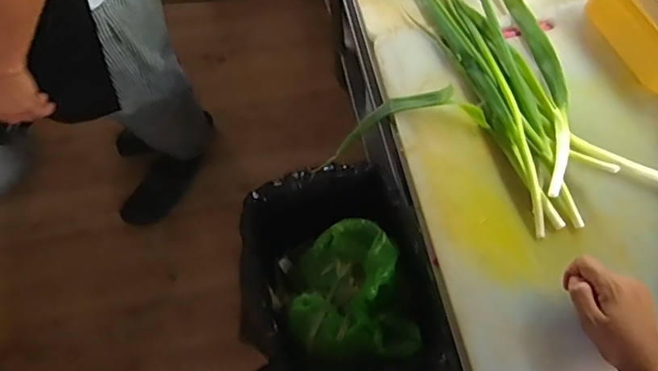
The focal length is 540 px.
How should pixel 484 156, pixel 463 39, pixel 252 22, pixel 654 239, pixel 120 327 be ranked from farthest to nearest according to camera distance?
pixel 252 22, pixel 120 327, pixel 463 39, pixel 484 156, pixel 654 239

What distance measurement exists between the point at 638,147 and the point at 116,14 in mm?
896

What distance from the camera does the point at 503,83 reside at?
27.32 inches

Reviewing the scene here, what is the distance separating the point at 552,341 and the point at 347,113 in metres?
1.28

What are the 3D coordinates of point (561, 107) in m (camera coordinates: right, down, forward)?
(0.299, -0.100, 0.681)

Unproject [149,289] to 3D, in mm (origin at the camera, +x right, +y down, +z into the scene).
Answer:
(-489, 283, 1520)

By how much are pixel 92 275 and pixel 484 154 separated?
1.24m

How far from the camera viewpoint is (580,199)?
24.98 inches

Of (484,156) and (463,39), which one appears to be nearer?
(484,156)

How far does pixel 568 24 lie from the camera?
30.15 inches

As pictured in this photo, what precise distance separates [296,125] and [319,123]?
75 millimetres

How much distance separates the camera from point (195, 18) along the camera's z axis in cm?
211.6

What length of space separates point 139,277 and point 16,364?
1.143ft

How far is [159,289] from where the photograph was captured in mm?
1518

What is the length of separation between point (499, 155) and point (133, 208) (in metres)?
1.23

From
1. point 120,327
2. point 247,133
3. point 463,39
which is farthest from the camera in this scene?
point 247,133

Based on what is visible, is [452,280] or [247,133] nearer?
[452,280]

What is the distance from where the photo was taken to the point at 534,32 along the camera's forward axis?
74.6cm

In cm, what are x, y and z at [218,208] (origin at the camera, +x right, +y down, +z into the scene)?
(-32.8, 6.7, 164.7)

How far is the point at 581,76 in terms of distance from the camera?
71.6 cm

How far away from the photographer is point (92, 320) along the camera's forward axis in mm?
1487

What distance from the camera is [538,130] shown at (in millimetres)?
673

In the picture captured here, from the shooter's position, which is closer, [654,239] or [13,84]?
[654,239]
